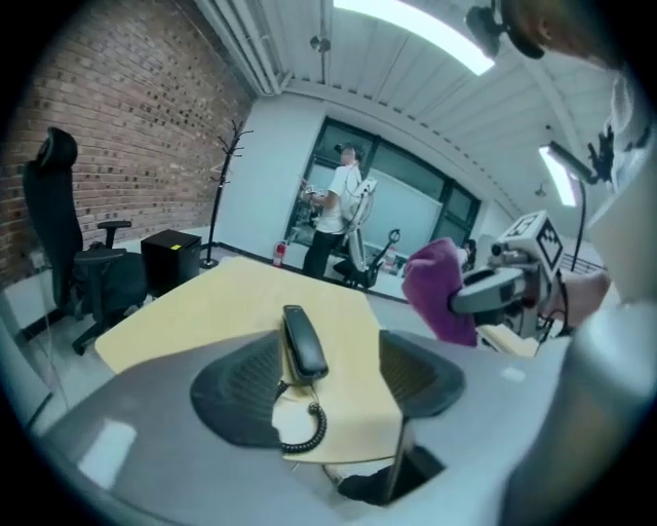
Could you check if the handset seen at (303, 344) is closer to the camera than 0.1 m? (Y/N) Answer: N
What's the difference between how far the spot at pixel (413, 173) is and how far the spot at pixel (358, 359) is from the camera? Answer: In this image, the spot at pixel (413, 173) is behind the spot at pixel (358, 359) by roughly 2.1 m.
Which is at less depth: the spot at pixel (233, 133) or the spot at pixel (336, 143)? Answer: Comparing the spot at pixel (233, 133) and the spot at pixel (336, 143), the smaller distance from the camera belongs to the spot at pixel (233, 133).
How far do you reckon the spot at pixel (336, 143) is from the spot at pixel (271, 161)? Answer: The Euclidean distance from the spot at pixel (336, 143) to the spot at pixel (271, 161) measures 1.1 m.
how far away is the spot at pixel (295, 184) from the camera in this shot Answer: The spot at pixel (295, 184) is at a depth of 2.2 m.
